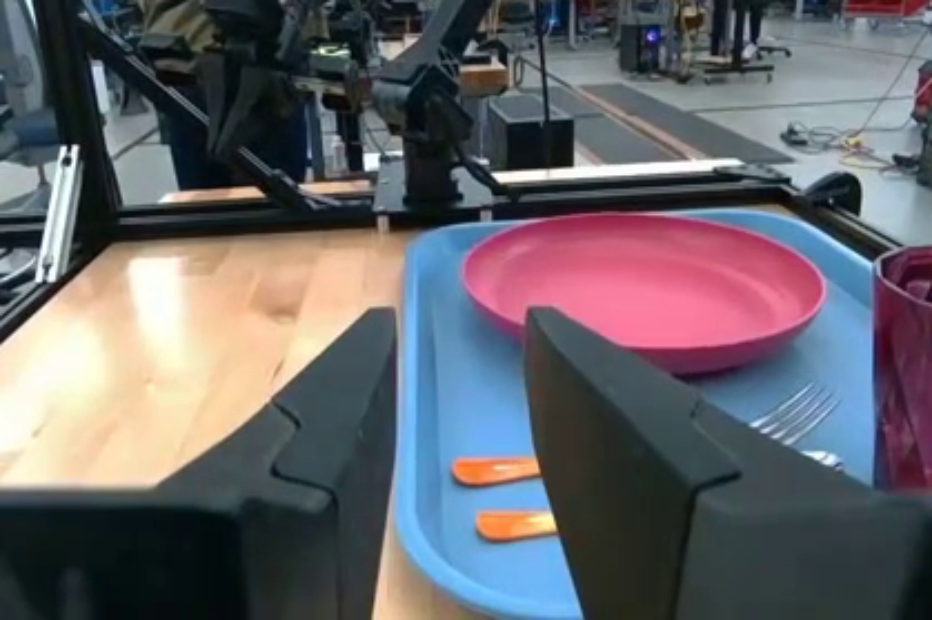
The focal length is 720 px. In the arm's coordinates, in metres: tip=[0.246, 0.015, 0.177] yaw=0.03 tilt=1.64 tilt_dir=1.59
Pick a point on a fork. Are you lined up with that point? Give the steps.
Fork: at (481, 472)
Spot straight below the gripper: below the picture
Error right in the picture ≈ 0.014 m
Error up in the picture ≈ 0.211 m
Picture right, in the arm's axes = (cos(yaw), sin(yaw)) = (cos(0.03), sin(0.03)) = (1.000, 0.030)
Picture up, in the arm's axes = (-sin(yaw), cos(yaw)) = (-0.030, 1.000)
Move = error right * picture right + error up * picture up = 0.014 * (1.000, 0.030) + 0.211 * (-0.030, 1.000) = (0.008, 0.211) m
Goal = tip + move = (0.246, 0.015) + (0.008, 0.211) = (0.254, 0.226) m
Distance to move = sqrt(0.008^2 + 0.211^2) = 0.211 m
Lined up (within 0.02 m)? 0.211 >= 0.02, so no
